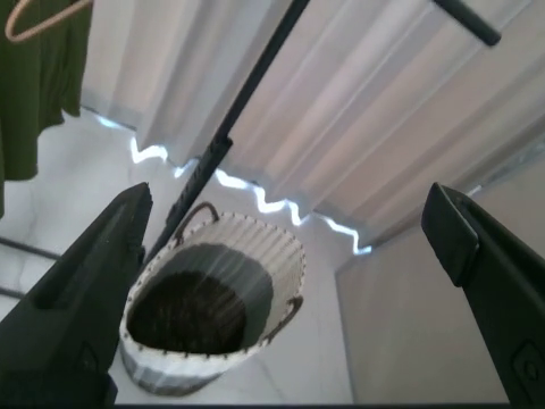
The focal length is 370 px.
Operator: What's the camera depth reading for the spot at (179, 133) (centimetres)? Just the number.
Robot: 148.1
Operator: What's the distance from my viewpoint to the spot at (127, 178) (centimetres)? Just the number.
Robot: 141.1
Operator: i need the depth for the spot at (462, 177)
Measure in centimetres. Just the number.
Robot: 157.9
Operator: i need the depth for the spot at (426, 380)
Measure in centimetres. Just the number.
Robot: 117.9
